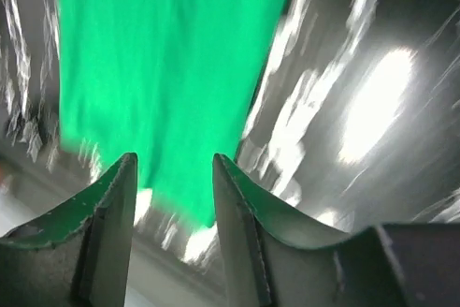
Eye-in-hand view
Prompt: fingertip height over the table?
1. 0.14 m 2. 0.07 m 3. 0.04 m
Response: 1

